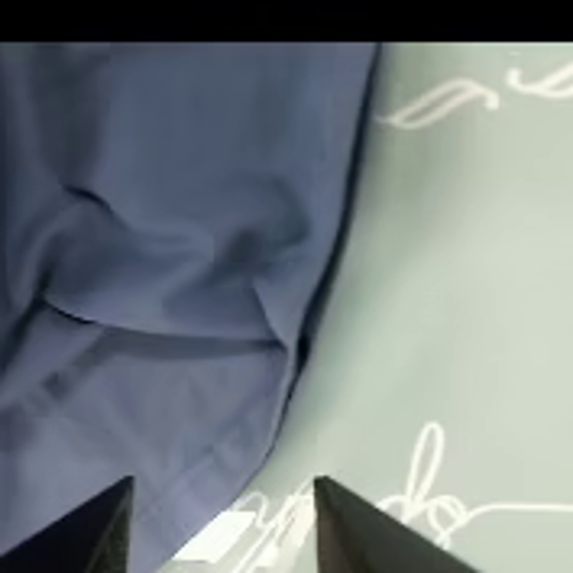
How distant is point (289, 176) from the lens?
221mm

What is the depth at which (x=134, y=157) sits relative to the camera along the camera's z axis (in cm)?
23.3

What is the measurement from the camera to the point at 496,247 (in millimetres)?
208

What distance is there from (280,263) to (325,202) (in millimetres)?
24

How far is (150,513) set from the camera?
11.07 inches

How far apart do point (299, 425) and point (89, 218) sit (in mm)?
99

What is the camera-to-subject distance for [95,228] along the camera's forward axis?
0.247 meters

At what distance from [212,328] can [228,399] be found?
0.098 ft

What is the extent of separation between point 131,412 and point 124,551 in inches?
4.00

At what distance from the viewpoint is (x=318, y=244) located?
22.3cm

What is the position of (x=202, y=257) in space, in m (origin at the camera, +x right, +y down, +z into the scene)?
(-0.027, -0.009, 0.234)

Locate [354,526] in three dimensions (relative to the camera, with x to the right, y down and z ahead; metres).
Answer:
(0.015, 0.052, 0.158)

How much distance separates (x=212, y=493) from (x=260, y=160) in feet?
0.411

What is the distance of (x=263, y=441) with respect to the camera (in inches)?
9.99

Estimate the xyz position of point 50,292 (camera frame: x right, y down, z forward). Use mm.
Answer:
(-83, 2, 256)

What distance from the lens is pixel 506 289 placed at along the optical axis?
21.0 centimetres

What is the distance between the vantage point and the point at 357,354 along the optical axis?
23.2cm

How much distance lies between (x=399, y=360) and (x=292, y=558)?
9.3cm
